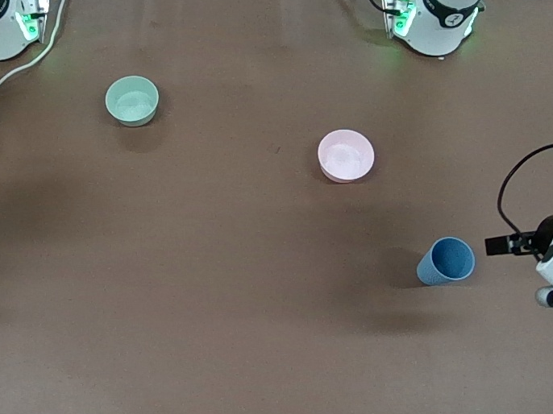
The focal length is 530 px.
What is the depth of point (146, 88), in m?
1.233
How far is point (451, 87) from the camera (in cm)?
125.1
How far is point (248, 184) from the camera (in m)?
1.171
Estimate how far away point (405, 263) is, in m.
1.099
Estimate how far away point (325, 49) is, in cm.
129.6
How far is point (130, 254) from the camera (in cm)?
112.3
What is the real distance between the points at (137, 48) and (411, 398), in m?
0.984
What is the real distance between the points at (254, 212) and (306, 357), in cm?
32.0
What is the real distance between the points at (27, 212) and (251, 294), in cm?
51.8
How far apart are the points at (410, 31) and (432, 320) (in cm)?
68.6
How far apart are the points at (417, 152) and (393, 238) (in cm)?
21.7
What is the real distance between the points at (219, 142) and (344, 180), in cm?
29.1
